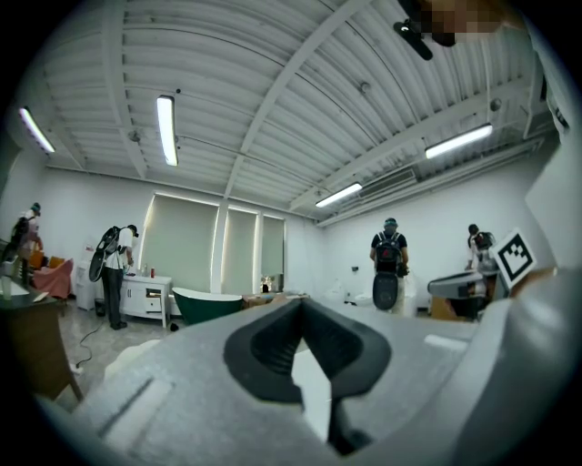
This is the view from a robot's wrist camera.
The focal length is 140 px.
the spot at (228, 268) range from camera = 9 ft
less depth (the spot at (344, 290) vs the spot at (221, 252)) = the spot at (221, 252)
line length the spot at (331, 251) to the spot at (221, 252) = 10 ft
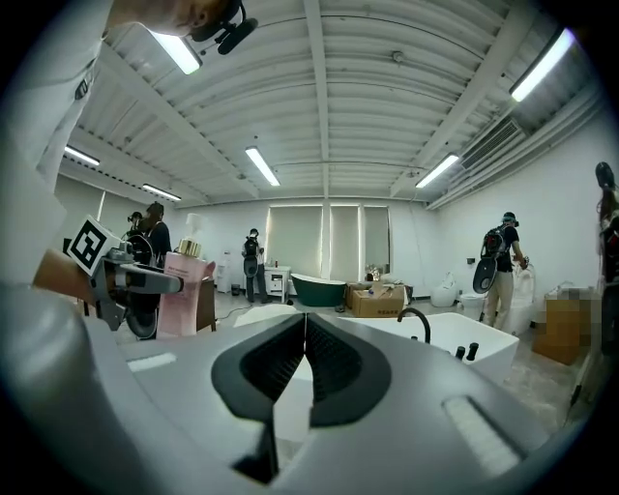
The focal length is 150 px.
the spot at (415, 291) range from camera = 10 ft
less depth (the spot at (224, 225) vs the spot at (302, 283)) = the spot at (302, 283)
line length the spot at (302, 283) to the spot at (415, 291) = 9 ft
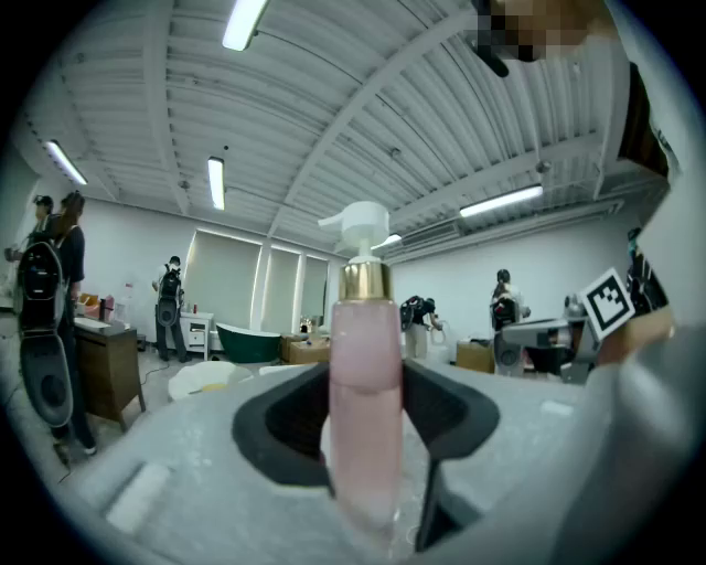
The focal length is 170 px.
the spot at (488, 294) range from camera = 9 ft
less depth (the spot at (492, 230) vs the spot at (284, 257)) = the spot at (492, 230)
line length the spot at (313, 356) to the spot at (212, 263) = 9 ft
